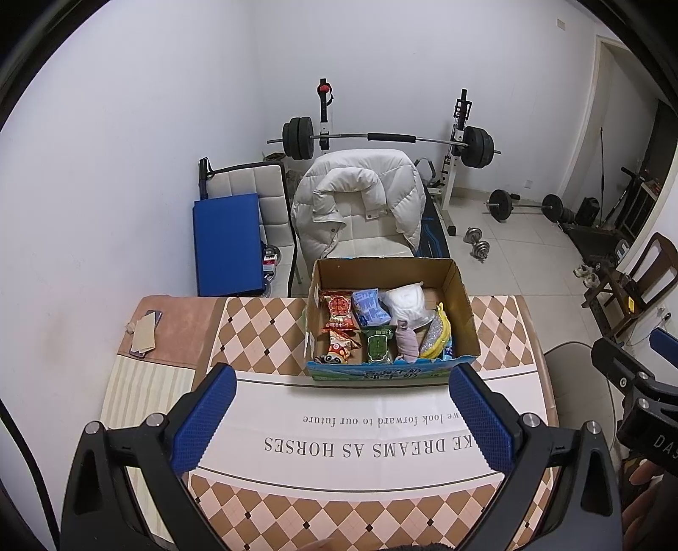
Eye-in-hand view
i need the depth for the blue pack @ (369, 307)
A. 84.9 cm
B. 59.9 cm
B
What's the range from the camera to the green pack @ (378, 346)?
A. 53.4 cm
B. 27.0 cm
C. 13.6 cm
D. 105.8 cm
A
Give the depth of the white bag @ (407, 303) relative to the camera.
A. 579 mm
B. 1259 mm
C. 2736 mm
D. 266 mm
A
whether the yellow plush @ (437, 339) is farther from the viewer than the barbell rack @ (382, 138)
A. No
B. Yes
A
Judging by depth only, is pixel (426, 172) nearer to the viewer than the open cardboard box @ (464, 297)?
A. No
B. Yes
A
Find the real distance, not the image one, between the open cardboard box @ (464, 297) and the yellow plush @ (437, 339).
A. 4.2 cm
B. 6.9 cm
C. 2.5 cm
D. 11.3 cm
D
